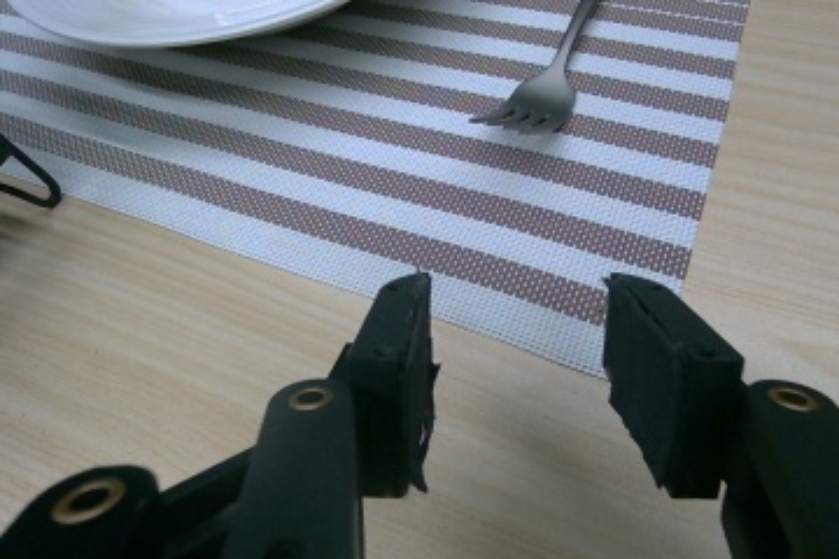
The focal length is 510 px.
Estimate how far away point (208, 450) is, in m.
0.14
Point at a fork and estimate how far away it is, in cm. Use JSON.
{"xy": [534, 110], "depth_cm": 18.3}
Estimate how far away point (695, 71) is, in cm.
19.3
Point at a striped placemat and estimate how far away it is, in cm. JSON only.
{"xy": [287, 145], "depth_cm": 19.3}
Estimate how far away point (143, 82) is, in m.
0.22
